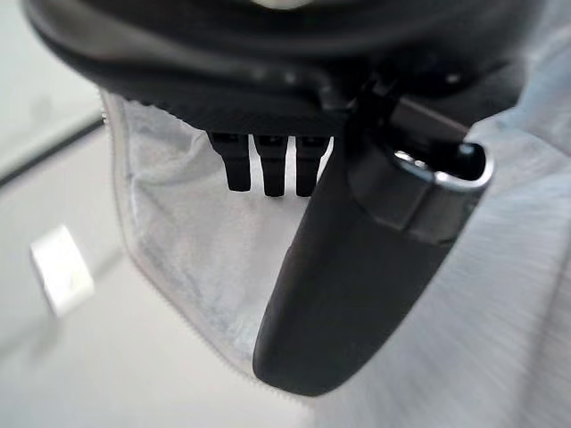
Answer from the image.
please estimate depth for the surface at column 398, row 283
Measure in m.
0.073

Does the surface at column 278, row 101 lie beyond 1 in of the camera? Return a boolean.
True

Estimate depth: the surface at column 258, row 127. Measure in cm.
7.4

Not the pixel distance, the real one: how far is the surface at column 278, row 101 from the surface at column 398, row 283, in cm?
5.5

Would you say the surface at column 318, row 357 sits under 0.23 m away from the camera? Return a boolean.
True

